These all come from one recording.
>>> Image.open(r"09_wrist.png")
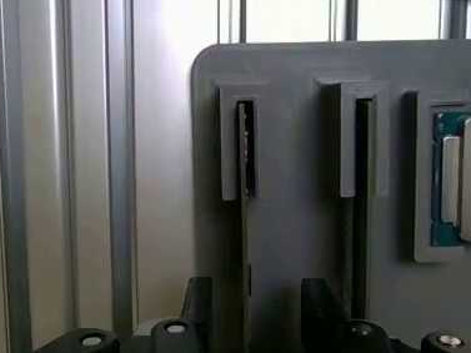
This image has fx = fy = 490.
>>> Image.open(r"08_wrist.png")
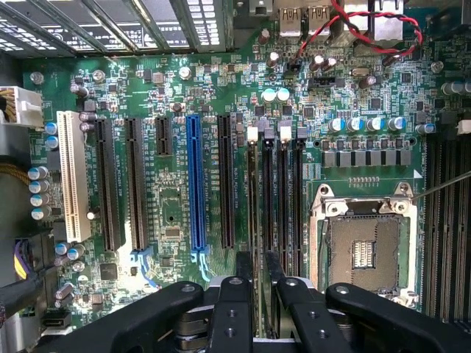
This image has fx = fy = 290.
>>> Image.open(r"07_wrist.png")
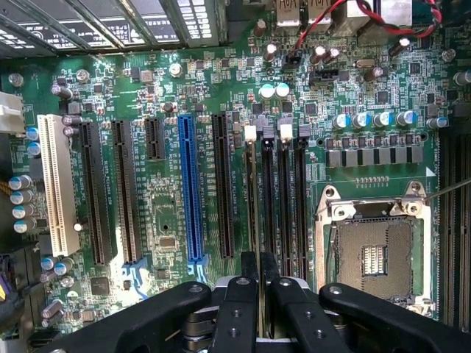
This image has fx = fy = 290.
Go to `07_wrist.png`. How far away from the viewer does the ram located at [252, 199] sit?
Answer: Around 186 mm
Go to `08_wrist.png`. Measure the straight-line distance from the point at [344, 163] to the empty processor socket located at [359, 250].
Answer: Around 64 mm
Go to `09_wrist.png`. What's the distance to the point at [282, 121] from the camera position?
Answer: Around 172 mm
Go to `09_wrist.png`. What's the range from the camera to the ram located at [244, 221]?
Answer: Around 153 mm
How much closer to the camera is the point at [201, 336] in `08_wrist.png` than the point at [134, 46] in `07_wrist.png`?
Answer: 77 mm
